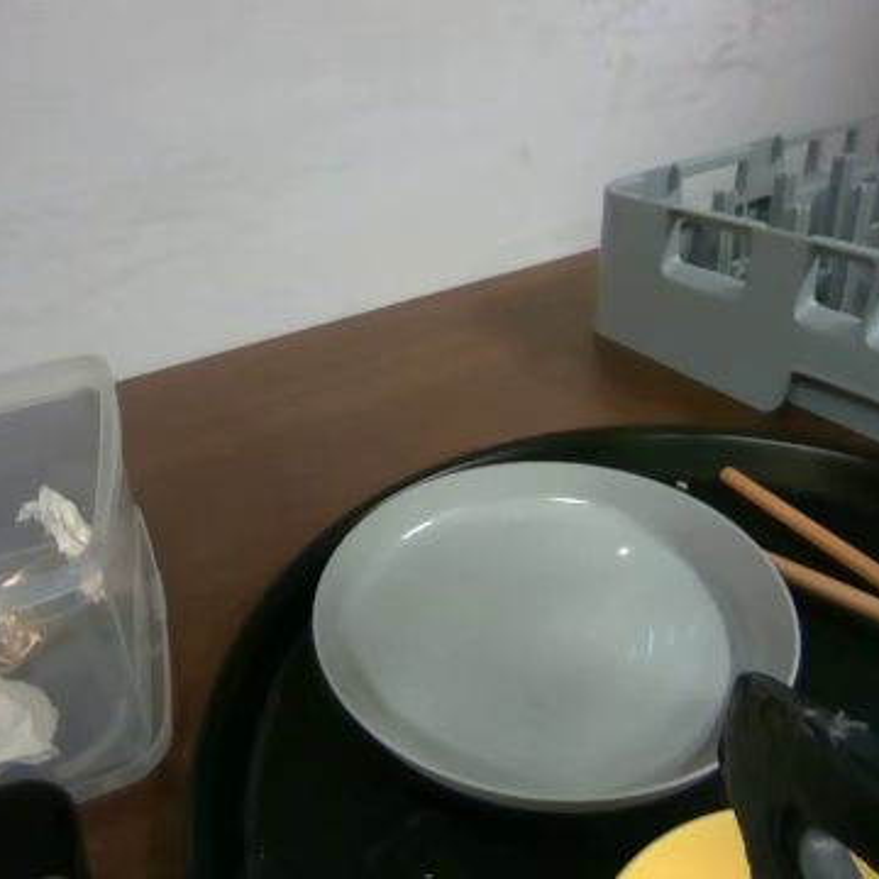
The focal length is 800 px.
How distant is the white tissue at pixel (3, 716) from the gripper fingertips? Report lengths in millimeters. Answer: Around 226 millimeters to the white tissue at pixel (3, 716).
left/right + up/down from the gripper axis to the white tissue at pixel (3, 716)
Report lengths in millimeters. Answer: The sideways and vertical offset from the gripper's axis to the white tissue at pixel (3, 716) is 119 millimeters left and 136 millimeters down.
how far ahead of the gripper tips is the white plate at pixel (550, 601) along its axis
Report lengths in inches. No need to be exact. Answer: Something like 8 inches.
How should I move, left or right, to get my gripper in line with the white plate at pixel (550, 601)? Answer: It's right for the white plate at pixel (550, 601).
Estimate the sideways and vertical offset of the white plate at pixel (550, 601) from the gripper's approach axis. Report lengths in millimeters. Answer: The in-plane displacement from the gripper axis to the white plate at pixel (550, 601) amounts to 90 millimeters right and 142 millimeters down.
